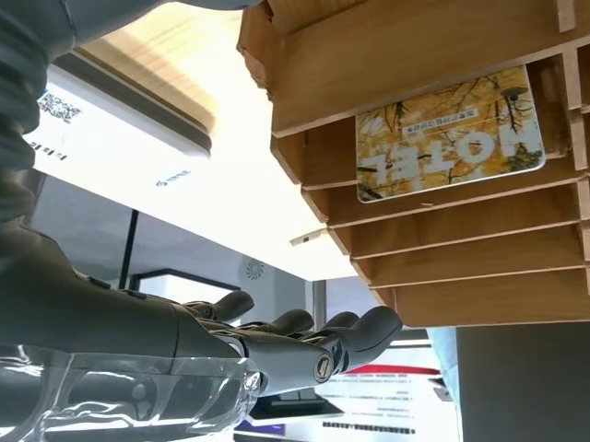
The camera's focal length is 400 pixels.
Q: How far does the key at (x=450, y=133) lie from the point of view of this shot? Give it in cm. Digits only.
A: 12.2
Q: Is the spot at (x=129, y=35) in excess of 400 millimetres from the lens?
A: No.
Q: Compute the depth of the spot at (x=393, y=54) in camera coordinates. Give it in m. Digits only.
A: 0.140
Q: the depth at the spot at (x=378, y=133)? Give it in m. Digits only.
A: 0.136
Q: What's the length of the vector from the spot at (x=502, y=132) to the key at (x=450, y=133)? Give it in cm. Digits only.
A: 1.5
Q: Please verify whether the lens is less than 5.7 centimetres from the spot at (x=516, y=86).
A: No.
